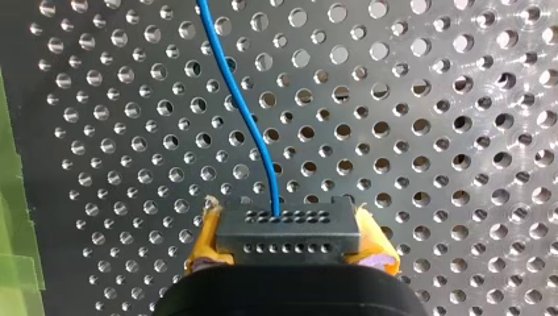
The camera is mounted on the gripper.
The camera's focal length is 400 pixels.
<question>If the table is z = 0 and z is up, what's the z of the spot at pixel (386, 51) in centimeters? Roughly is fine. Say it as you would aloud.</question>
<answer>zero centimetres</answer>
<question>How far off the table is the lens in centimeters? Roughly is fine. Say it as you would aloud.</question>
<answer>twenty-two centimetres</answer>
